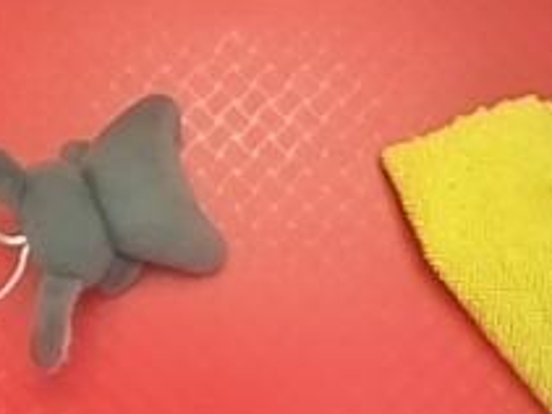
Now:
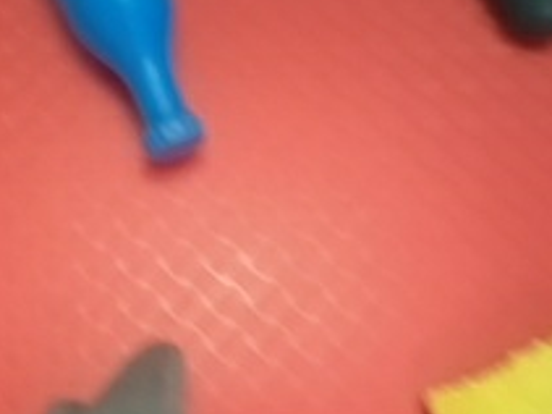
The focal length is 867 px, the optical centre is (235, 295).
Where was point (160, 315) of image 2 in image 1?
[160, 76]
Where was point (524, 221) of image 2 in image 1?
[479, 11]
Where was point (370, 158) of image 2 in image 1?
out of view
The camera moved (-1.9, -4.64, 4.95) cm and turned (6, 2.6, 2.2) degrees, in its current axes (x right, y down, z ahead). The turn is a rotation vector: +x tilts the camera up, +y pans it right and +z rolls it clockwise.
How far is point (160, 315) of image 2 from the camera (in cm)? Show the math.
Same point in image 1: (160, 76)
Lens distortion: small
With the camera's turn undone = (160, 76) rotated by (-6, -2.6, -2.2) degrees = (116, 173)
Disparity in y = 173 - 315 = -142 px
Pixels from centre = 173 - 295 = -122 px
Depth = (focal length * move down - pixels from centre * move ahead) / disparity = (867 * (-4.64) - (-122) * 4.95) / (-142) = (-4022.88 - (-603.9)) / (-142) = -3418.98 / (-142) = 24.1 cm
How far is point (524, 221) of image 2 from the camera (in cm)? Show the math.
Same point in image 1: (479, 11)
Lens distortion: small
With the camera's turn undone = (479, 11) rotated by (-6, -2.6, -2.2) degrees = (422, 103)
Disparity in y = 103 - 221 = -118 px
Pixels from centre = 103 - 295 = -192 px
Depth = (focal length * move down - pixels from centre * move ahead) / disparity = (867 * (-4.64) - (-192) * 4.95) / (-118) = (-4022.88 - (-950.4)) / (-118) = -3072.48 / (-118) = 26.0 cm
